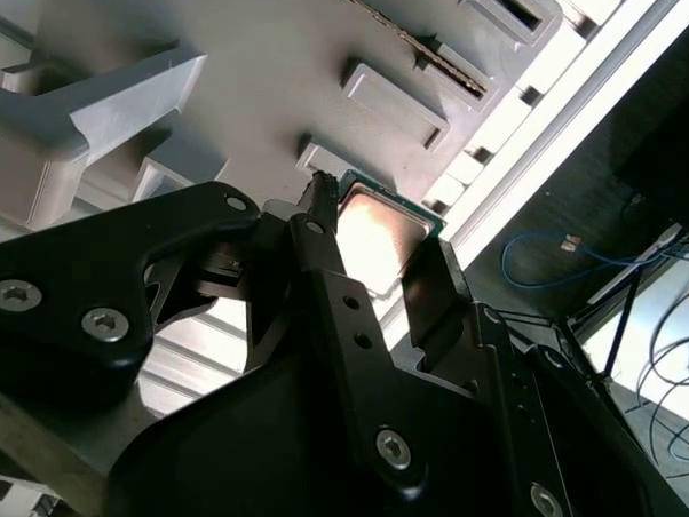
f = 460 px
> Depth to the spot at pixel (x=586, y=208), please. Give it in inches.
Roughly 47.3in from the viewpoint.
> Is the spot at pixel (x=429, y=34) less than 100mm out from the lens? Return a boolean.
false
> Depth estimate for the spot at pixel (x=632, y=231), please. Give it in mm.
The spot at pixel (x=632, y=231) sits about 1224mm away.
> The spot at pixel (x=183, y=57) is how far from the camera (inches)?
Approximately 8.5in.
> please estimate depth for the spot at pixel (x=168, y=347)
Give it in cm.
It's roughly 34.5cm from the lens.
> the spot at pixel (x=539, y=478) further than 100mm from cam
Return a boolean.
false
